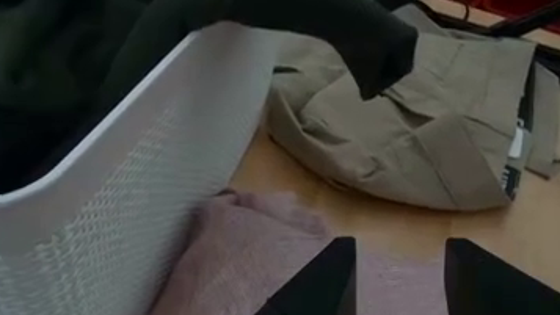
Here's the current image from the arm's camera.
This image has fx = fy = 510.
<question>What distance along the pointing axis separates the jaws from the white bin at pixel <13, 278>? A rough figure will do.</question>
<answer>44 millimetres</answer>
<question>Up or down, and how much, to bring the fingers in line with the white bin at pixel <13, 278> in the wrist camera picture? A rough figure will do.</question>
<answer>31 millimetres down</answer>
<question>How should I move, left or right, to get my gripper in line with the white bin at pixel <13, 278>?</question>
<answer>left</answer>
